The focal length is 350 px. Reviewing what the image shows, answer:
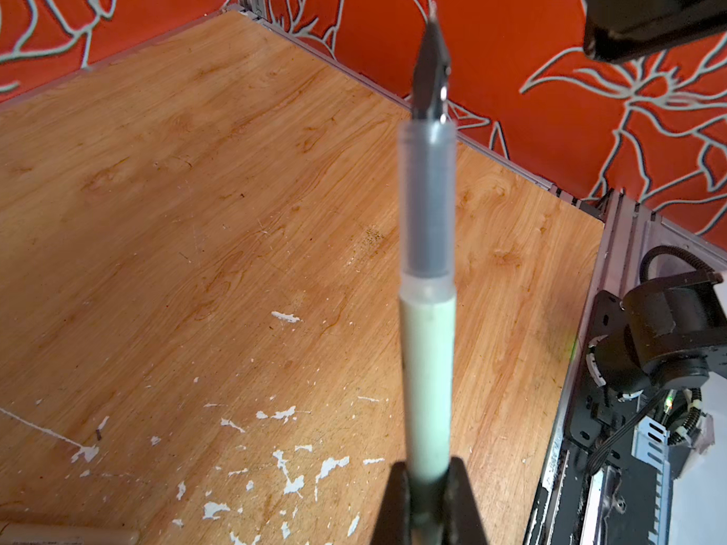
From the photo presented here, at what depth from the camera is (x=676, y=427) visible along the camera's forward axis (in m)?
0.346

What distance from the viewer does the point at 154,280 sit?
0.393 meters

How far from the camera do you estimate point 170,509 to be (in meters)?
0.298

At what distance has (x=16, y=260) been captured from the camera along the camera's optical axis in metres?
0.393

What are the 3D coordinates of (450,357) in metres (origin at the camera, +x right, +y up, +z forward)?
(0.019, -0.017, 0.075)

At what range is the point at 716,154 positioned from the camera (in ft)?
1.399

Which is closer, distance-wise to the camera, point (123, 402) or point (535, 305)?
point (123, 402)

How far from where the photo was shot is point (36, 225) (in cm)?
41.4

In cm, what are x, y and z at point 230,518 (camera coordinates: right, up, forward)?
(-10.0, -18.0, 29.6)

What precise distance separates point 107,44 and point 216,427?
0.543 metres

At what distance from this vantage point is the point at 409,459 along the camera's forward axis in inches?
3.28

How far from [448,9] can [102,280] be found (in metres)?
0.550

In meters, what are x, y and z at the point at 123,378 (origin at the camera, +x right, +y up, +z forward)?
(-0.202, -0.086, 0.345)

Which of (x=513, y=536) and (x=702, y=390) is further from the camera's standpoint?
(x=702, y=390)

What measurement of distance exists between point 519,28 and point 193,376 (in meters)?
0.574

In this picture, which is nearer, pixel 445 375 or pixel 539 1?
pixel 445 375

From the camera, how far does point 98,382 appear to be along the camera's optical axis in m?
0.342

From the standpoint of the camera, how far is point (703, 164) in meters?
0.443

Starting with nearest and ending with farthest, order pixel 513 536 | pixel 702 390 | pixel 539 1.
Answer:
pixel 513 536 → pixel 702 390 → pixel 539 1

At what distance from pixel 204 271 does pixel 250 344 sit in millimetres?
94

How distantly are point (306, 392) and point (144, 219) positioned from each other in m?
0.253

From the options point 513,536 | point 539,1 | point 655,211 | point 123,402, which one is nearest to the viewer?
point 513,536
